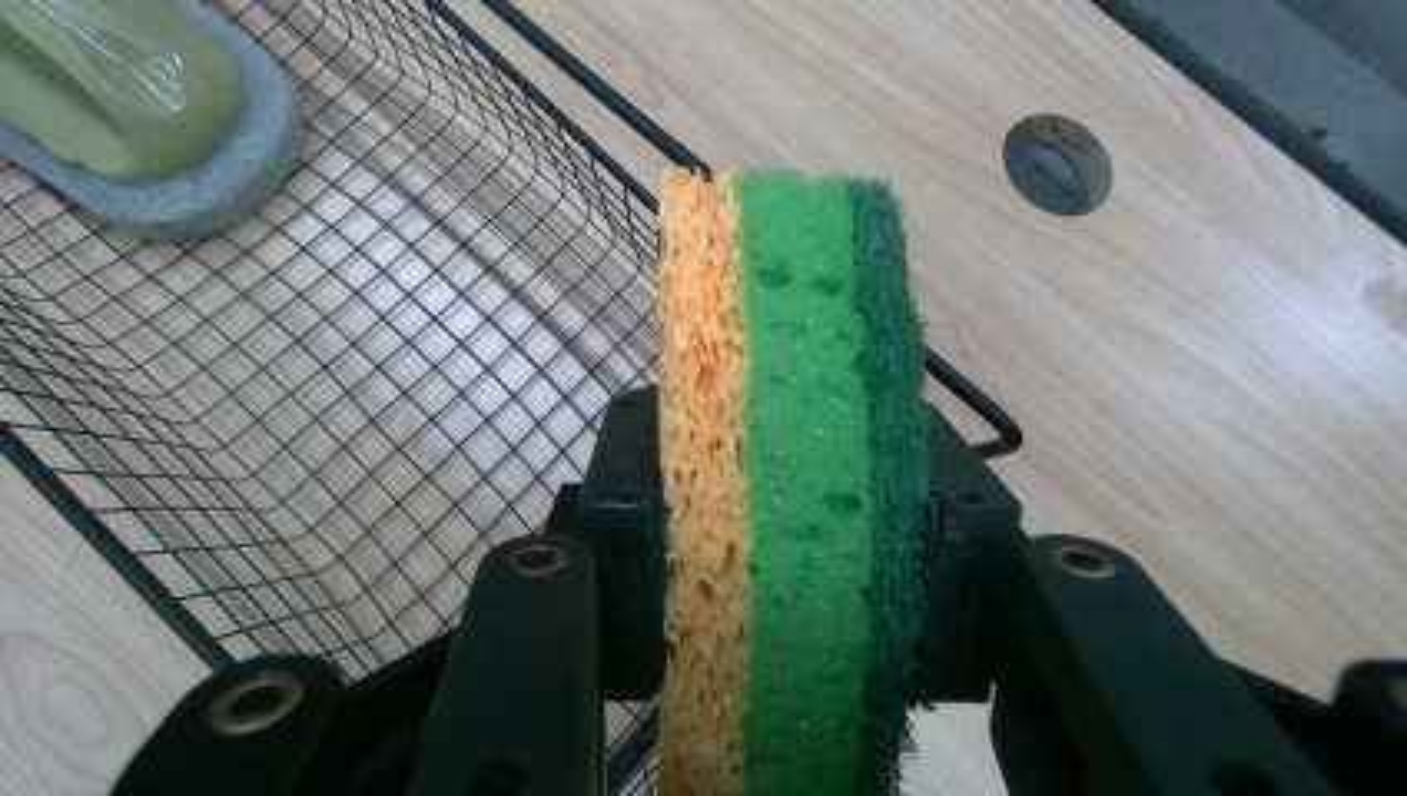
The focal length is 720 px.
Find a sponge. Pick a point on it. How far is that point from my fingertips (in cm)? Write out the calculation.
Where the fingertips would meet: pixel (759, 439), depth ≈ 11.2 cm
Sponge: pixel (794, 416), depth ≈ 7.4 cm
Ahead = object depth - fingertip depth = 7.4 - 11.2 = -3.8 cm
Right of the fingertips ≈ 0.1 cm
Down from the fingertips ≈ -0.5 cm
Straight-line distance = √(ahead² + right² + down²) = √((-3.8)² + 0.1² + (-0.5)²) = 3.8 cm
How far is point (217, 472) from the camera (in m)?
0.23
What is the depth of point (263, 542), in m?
0.23
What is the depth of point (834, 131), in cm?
29.3
